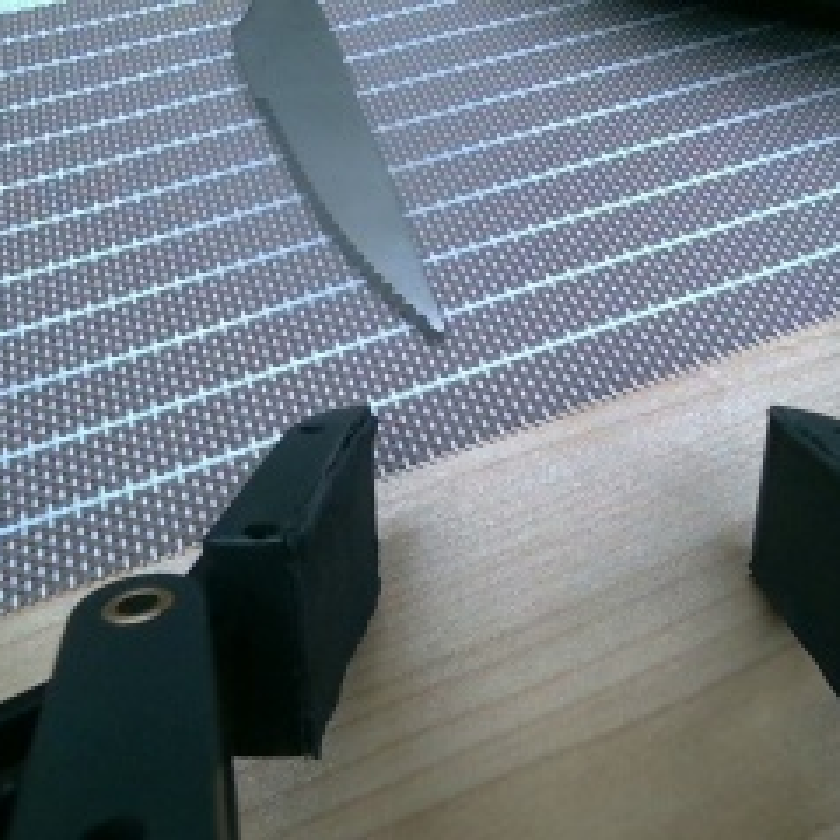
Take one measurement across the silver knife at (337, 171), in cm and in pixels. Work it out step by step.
Real size ≈ 1.6 cm
Edges: (307, 187), (379, 151)
Size in the image = sqrt((379 - 307)^2 + (187 - 151)^2) = 80 px
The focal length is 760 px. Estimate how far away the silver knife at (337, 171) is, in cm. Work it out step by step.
Depth = focal length * real size / size in the image = 760 * 1.6 / 80 = 15.2 cm
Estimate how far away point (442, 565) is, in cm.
10.8
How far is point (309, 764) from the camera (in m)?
0.095
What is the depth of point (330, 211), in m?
0.142
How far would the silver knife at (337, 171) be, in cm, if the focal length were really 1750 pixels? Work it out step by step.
Depth = focal length * real size / size in the image = 1750 * 1.6 / 80 = 35.0 cm
